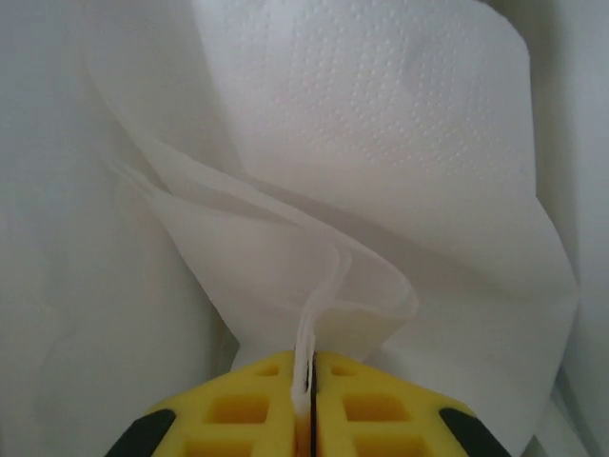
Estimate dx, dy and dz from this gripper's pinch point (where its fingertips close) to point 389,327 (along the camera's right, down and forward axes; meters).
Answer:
(0.025, -0.006, 0.018)

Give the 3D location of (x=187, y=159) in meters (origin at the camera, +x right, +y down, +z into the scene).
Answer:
(-0.036, -0.023, 0.121)

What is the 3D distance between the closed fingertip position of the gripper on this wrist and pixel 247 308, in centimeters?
3.7

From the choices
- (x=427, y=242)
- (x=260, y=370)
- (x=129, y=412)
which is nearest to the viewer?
(x=260, y=370)

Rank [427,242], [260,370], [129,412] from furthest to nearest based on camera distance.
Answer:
[129,412], [427,242], [260,370]

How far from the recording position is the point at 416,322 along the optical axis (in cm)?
11.5

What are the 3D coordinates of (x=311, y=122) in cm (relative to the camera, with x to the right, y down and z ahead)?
(0.3, -2.9, 10.1)

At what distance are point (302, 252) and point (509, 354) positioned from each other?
7.0 cm

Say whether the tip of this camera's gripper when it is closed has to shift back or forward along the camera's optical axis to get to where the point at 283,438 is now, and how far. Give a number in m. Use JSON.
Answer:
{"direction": "back", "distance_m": 0.037}

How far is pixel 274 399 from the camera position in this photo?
0.068 meters

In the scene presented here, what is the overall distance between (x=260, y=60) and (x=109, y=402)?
12.8 centimetres

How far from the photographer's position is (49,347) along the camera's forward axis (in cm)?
13.6

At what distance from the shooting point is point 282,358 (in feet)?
0.277

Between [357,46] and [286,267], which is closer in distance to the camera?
[357,46]

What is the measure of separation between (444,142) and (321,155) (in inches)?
1.29

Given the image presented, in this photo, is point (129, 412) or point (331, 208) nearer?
point (331, 208)

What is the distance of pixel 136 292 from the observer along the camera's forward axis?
0.455 ft

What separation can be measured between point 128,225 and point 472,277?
121 mm

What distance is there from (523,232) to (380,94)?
5.5cm

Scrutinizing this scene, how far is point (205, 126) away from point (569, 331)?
0.124m

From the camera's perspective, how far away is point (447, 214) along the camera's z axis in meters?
0.104

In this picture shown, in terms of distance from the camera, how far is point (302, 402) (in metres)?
0.067

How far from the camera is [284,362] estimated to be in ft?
0.270

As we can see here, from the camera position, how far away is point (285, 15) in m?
0.092

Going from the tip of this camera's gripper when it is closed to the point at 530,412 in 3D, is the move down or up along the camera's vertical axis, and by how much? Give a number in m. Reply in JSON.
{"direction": "down", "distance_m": 0.020}

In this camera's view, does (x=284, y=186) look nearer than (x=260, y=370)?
No

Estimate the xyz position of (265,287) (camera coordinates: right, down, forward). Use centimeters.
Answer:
(-1.1, 1.8, 11.8)
